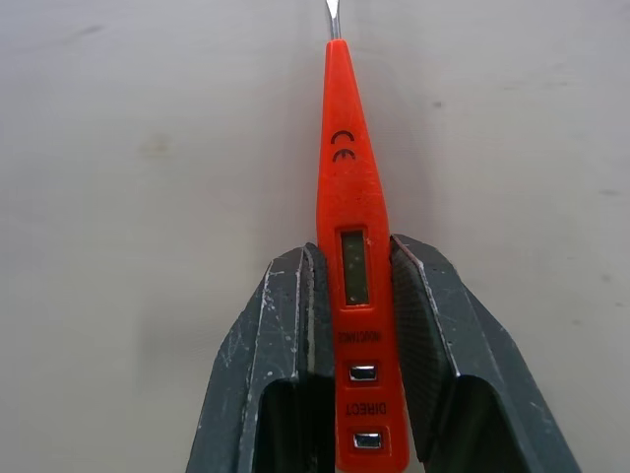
Operator: How far away from the viewer does the tester pen located at 351,247 sit?
Robot: About 9.1 cm.
Operator: camera to point 138,148 distance pls
Robot: Maybe 11.0 cm.
Operator: Kindly provide the distance between the tester pen located at 351,247 and point 431,430.
Robot: Around 4.1 cm, point to point.
Operator: how far between point 138,148 and point 264,90
Robot: Roughly 3.9 cm in a straight line.
